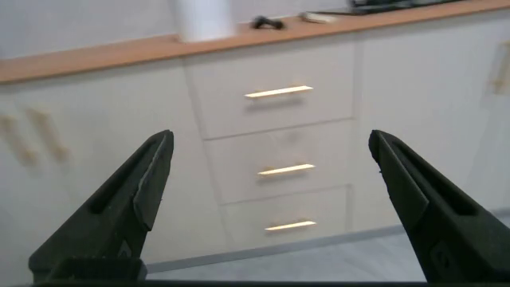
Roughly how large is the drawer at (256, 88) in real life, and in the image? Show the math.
Actual size ~ 37.7 cm
Edges: (198, 97), (352, 74)
Size in pixels = sqrt((352 - 198)**2 + (97 - 74)**2) = 156 px
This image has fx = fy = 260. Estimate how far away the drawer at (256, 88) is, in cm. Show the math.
Depth = focal length * actual size / size in pixels = 260 * 37.7 / 156 = 62.8 cm
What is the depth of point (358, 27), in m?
0.56
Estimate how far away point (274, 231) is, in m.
0.86
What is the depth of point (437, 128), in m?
0.73
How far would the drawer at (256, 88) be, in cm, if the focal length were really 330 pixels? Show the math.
Depth = focal length * actual size / size in pixels = 330 * 37.7 / 156 = 79.8 cm
